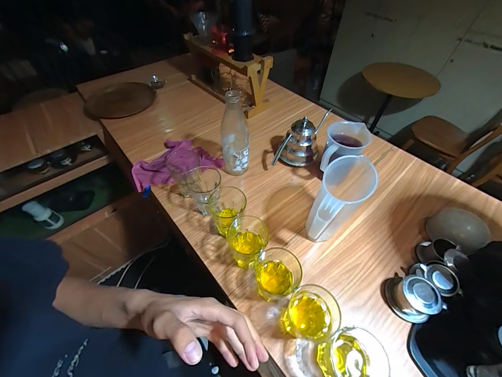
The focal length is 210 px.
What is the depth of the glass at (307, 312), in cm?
42.0
